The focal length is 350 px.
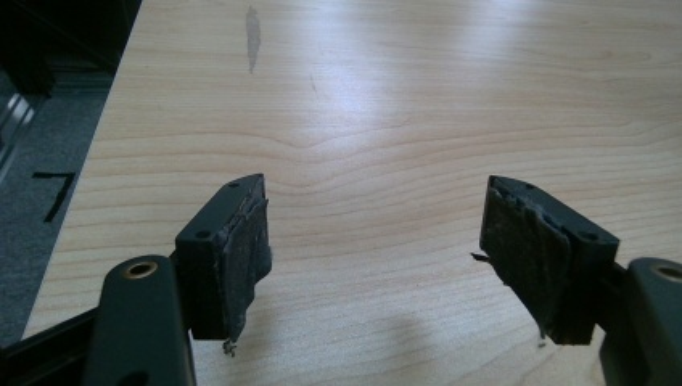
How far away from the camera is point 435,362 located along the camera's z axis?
113mm

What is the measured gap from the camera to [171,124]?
6.56 inches

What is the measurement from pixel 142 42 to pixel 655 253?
29.3cm

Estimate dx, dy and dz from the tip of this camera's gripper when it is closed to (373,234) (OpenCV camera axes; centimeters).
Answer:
(0.3, 1.5, 3.1)

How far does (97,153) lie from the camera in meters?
0.149

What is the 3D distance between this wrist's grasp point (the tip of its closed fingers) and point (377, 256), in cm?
3.4

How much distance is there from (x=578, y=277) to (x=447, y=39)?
0.248m

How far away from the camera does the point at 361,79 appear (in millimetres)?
216

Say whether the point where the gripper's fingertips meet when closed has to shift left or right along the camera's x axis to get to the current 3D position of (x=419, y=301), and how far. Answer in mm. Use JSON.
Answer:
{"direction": "right", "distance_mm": 18}

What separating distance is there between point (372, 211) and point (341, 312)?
47 mm

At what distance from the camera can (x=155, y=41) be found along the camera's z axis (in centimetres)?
21.1

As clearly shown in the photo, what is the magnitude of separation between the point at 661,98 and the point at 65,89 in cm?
141.0

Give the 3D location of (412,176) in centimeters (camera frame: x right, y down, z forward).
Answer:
(3.4, -0.8, 16.8)

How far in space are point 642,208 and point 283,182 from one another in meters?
0.181

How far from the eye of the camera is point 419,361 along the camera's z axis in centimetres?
11.3

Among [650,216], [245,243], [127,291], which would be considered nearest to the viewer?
[127,291]

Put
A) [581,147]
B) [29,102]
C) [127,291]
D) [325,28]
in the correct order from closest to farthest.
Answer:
[127,291], [581,147], [325,28], [29,102]

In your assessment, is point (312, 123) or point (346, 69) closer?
point (312, 123)

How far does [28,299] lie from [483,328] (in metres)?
0.897

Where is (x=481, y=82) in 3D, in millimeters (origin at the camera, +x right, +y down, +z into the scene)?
(95, -75, 236)

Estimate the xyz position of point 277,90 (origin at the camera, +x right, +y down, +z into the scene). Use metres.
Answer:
(-0.036, -0.058, 0.196)

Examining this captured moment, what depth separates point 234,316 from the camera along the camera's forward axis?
73mm

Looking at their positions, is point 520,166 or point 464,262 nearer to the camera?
point 464,262

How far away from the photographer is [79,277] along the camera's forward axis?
0.114 metres

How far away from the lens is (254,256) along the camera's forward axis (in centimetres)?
8.7

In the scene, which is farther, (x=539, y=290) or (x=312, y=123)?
(x=312, y=123)

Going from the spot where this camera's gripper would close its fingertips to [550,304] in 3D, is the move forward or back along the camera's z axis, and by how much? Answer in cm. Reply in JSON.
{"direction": "back", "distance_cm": 3.8}
